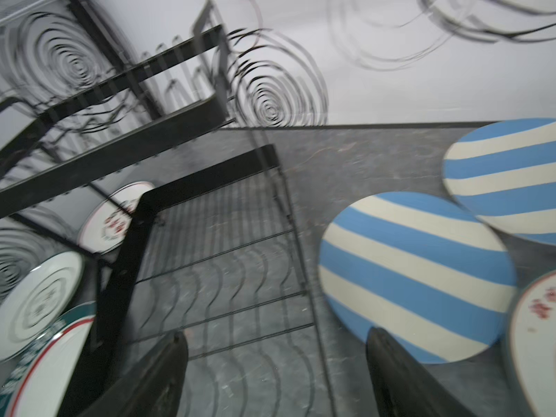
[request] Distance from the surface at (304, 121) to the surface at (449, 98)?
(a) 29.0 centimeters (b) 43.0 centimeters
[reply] (a) 29.0 centimeters
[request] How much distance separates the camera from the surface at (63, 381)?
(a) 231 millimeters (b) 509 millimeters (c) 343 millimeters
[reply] (c) 343 millimeters
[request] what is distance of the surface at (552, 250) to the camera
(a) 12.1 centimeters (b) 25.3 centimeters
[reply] (b) 25.3 centimeters
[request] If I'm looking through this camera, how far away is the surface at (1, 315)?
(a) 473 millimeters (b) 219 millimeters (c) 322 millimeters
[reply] (a) 473 millimeters
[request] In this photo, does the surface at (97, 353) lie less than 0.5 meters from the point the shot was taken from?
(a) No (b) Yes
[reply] (b) Yes
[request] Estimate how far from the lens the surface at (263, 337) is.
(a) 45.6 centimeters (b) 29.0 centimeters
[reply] (b) 29.0 centimeters
